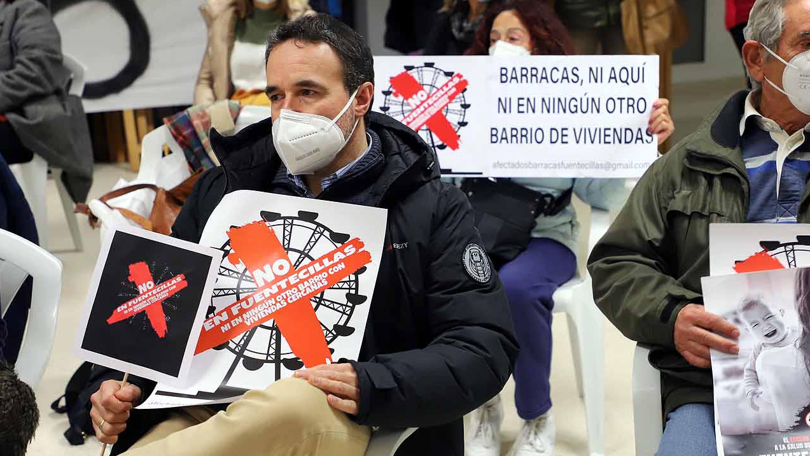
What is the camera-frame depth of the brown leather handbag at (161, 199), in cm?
317.4
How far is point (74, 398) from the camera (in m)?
3.27
